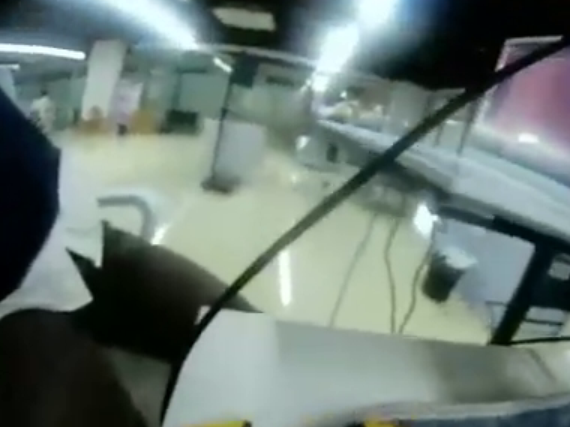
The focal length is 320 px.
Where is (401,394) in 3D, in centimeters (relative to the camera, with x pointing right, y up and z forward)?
(6.6, -10.0, 15.0)

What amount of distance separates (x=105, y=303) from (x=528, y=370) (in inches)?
19.37

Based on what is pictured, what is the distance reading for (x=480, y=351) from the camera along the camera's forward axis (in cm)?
20.1

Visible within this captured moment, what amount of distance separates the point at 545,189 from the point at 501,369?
214 millimetres

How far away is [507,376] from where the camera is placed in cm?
17.3

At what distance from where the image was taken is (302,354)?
171 mm

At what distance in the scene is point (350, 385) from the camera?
0.15 meters

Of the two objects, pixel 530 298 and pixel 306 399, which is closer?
pixel 306 399

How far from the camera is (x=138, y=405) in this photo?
0.28 metres

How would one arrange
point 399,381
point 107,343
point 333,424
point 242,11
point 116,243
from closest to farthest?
point 333,424 < point 399,381 < point 107,343 < point 116,243 < point 242,11

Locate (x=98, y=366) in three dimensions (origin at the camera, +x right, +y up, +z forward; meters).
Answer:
(-0.225, -0.168, 0.297)

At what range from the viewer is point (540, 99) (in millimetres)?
301

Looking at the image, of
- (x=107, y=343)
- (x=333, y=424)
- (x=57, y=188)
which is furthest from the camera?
(x=57, y=188)

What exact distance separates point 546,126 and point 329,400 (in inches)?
15.50

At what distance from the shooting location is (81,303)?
349mm

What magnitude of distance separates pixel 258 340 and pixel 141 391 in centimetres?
24.1

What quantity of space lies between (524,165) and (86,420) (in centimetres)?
57.1

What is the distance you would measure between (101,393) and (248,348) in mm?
238

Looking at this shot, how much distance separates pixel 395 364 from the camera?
0.17 m

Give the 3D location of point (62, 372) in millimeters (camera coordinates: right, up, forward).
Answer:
(-250, -158, 255)

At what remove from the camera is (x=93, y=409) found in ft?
0.79

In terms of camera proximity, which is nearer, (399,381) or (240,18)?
(399,381)
